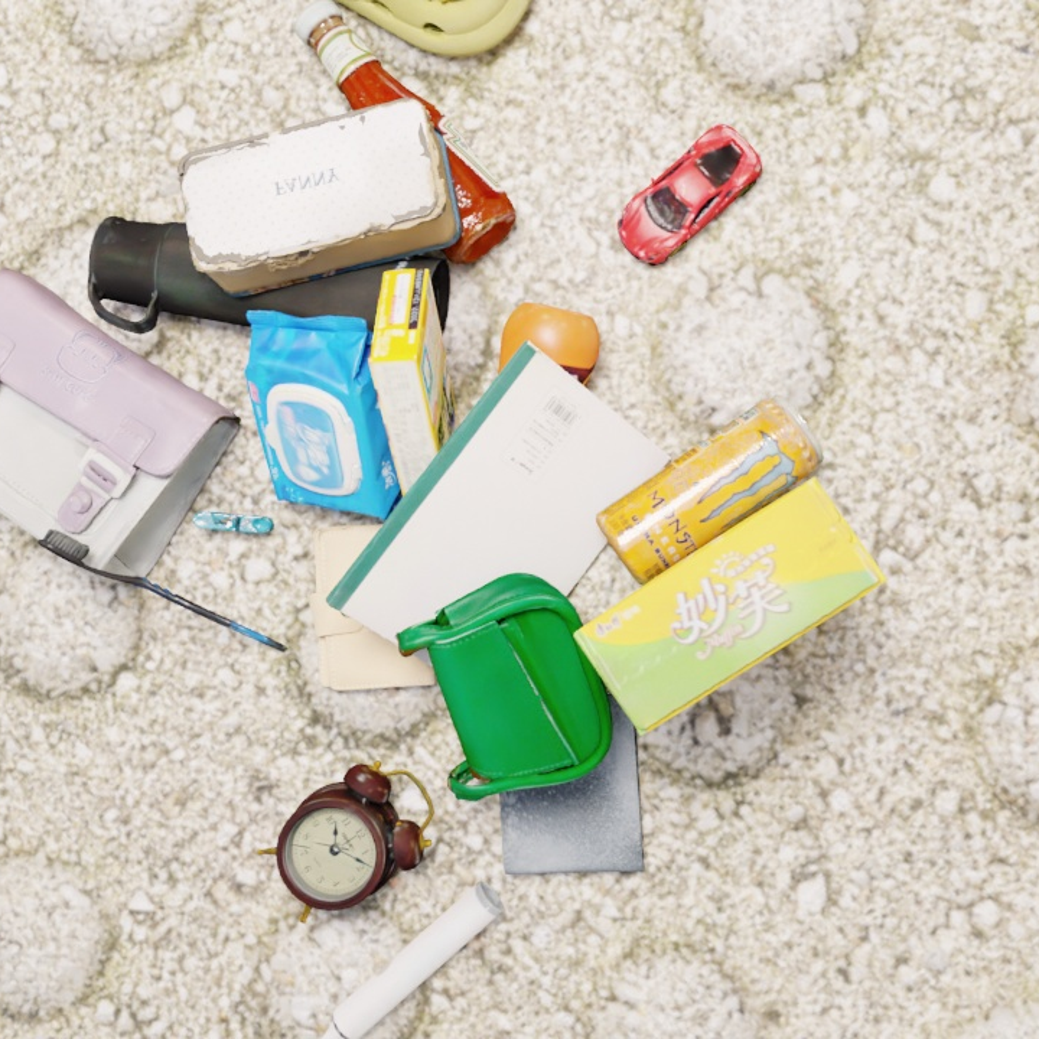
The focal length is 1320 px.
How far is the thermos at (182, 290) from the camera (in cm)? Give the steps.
Edge pixels: (88, 272), (450, 310)
True size across the line of sight ~ 25.1 cm
Size in the image = sqrt((450 - 88)**2 + (310 - 272)**2) = 364 px
Depth = focal length * true size / size in the image = 1320 * 25.1 / 364 = 91.0 cm
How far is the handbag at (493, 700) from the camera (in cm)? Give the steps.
Edge pixels: (485, 584), (559, 784)
True size across the line of sight ~ 13.8 cm
Size in the image = sqrt((559 - 485)**2 + (784 - 584)**2) = 213 px
Depth = focal length * true size / size in the image = 1320 * 13.8 / 213 = 85.5 cm
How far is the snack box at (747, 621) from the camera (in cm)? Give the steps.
Edge pixels: (605, 686), (852, 527)
True size across the line of sight ~ 17.6 cm
Size in the image = sqrt((852 - 605)**2 + (686 - 527)**2) = 294 px
Depth = focal length * true size / size in the image = 1320 * 17.6 / 294 = 79.0 cm
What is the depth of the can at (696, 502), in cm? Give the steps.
Edge pixels: (615, 554), (806, 426)
True size across the line of sight ~ 15.1 cm
Size in the image = sqrt((806 - 615)**2 + (554 - 426)**2) = 230 px
Depth = focal length * true size / size in the image = 1320 * 15.1 / 230 = 86.7 cm
